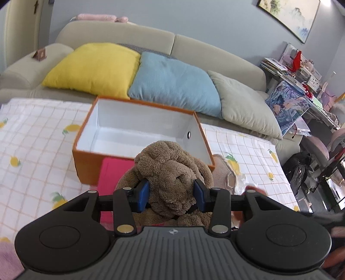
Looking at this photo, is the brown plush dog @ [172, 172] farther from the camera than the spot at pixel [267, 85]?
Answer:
No.
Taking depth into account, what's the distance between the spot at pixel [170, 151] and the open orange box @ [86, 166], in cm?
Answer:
Roughly 21.6 centimetres.
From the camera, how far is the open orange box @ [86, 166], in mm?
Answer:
Roughly 283 millimetres.
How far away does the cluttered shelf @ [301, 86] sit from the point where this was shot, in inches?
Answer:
Roughly 38.0 inches.
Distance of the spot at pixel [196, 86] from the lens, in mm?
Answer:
Roughly 680 millimetres.
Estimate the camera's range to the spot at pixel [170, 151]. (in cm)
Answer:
Roughly 15.2 centimetres.
